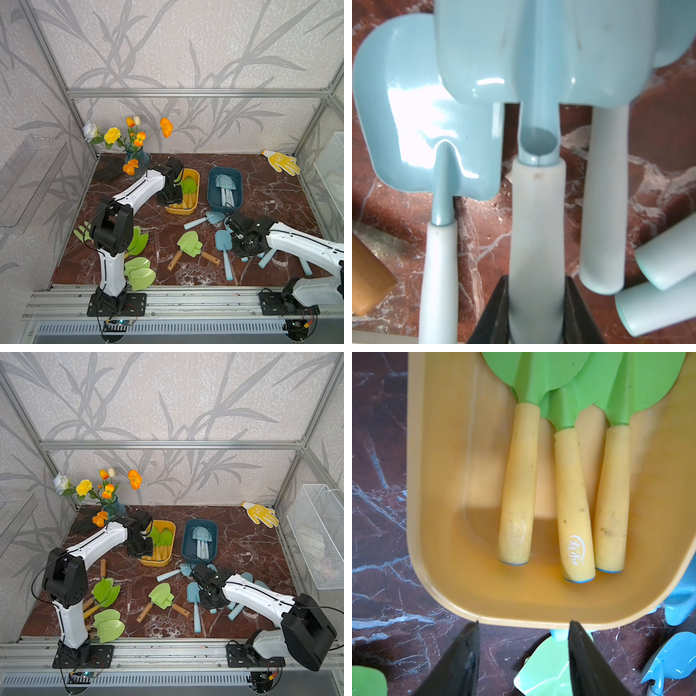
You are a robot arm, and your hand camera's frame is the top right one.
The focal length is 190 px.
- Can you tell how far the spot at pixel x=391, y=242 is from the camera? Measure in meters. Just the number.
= 0.144
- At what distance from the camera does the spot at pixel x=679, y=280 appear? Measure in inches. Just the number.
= 4.5
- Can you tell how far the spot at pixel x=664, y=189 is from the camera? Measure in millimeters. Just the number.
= 121
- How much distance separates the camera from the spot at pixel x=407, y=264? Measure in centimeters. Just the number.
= 14.9
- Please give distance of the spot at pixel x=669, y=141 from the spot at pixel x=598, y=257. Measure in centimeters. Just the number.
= 7.8
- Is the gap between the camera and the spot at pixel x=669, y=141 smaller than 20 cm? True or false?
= true
